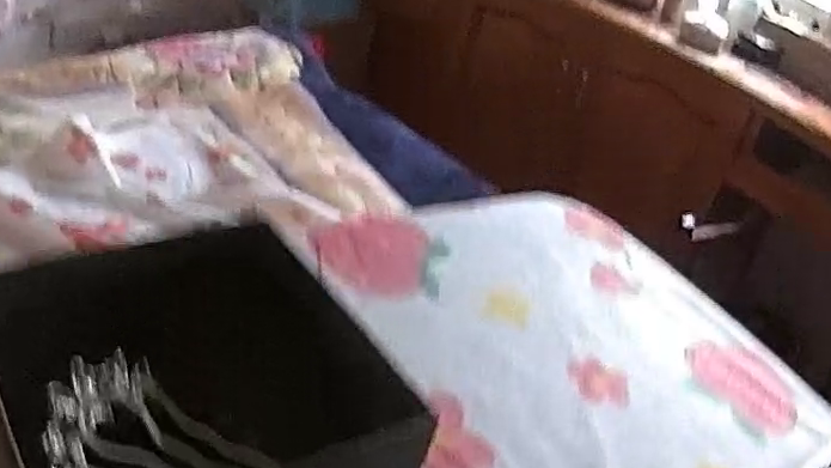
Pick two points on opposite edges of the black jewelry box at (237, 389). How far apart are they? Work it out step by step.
Physical span ≈ 13.3 cm
Endpoints: (16, 463), (376, 344)
Span in the image = √((376 − 16)² + (463 − 344)²) = 379 px
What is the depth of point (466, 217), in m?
0.457
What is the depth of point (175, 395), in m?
0.280
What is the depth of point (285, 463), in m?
0.263
